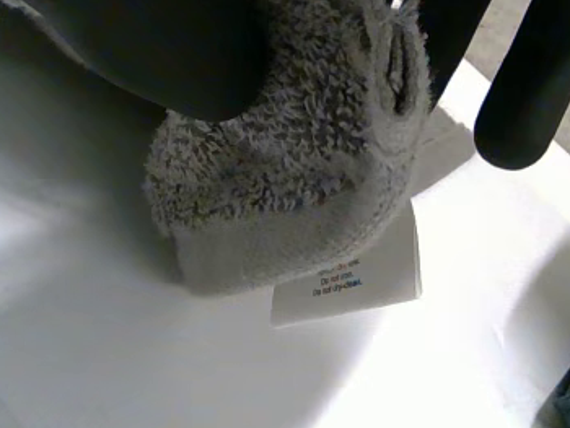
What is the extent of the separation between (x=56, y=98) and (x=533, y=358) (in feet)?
0.71

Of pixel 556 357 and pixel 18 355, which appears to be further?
pixel 556 357

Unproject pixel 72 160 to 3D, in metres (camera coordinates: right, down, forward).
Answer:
(-0.064, -0.017, 0.197)

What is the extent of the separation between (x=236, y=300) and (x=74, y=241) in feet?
0.17

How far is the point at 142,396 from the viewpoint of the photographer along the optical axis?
0.521ft

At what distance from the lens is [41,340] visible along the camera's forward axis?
0.15 metres

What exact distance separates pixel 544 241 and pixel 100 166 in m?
0.28

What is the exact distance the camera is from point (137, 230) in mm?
193

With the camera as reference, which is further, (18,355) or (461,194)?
(461,194)

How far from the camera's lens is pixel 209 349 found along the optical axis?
180 millimetres

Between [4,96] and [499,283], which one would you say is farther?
[499,283]

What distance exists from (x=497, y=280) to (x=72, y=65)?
0.691ft

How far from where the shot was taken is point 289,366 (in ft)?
0.63

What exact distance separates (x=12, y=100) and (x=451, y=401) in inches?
6.87

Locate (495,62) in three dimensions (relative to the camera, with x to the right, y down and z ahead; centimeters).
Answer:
(19.9, -14.3, 58.7)

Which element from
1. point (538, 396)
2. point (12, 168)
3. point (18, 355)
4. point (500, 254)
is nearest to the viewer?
point (18, 355)

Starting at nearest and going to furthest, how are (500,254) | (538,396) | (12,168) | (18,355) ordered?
(18,355)
(12,168)
(538,396)
(500,254)

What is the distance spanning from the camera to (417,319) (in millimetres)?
245

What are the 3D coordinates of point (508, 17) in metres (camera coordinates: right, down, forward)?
(0.207, -0.181, 0.568)

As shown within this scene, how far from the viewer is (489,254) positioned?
31.9 centimetres

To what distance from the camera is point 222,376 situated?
0.18 metres

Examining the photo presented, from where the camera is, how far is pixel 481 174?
39.1cm
